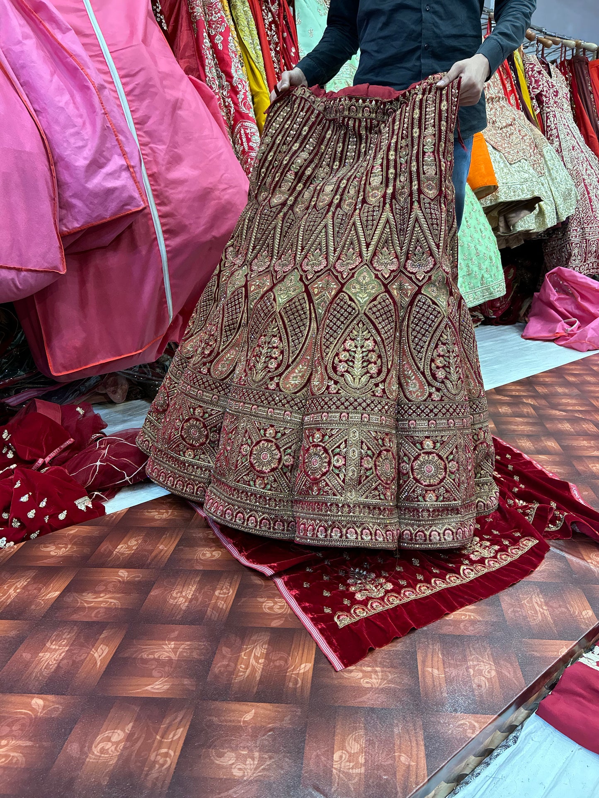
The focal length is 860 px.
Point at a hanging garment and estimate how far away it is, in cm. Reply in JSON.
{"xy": [336, 338], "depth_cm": 189.2}
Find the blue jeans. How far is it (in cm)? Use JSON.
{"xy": [461, 174], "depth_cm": 218.2}
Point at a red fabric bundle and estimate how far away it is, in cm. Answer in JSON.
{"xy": [108, 464], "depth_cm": 223.5}
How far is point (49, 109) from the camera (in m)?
2.223
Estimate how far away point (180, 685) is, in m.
1.610
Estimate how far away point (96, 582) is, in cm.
185.8
